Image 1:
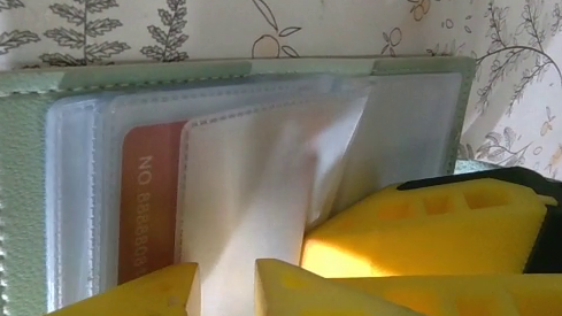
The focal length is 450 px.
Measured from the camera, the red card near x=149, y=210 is 8.5 centimeters away.
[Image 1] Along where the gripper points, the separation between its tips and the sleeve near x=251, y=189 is 1.6 centimeters.
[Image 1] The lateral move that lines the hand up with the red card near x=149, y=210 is 1.5 centimeters left.
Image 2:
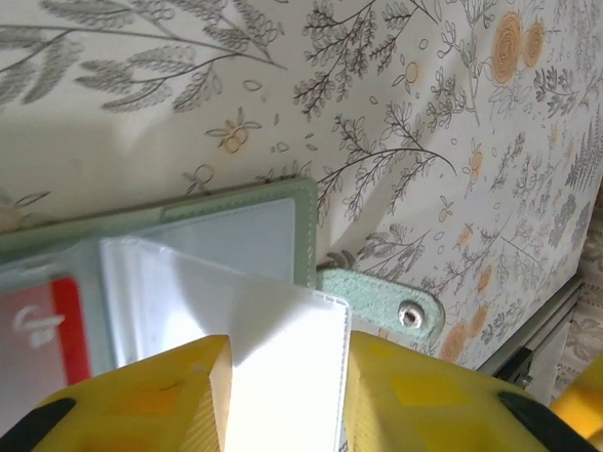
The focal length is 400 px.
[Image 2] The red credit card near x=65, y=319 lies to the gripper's left.
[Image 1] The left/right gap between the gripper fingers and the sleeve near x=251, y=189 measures 0.5 centimeters right.
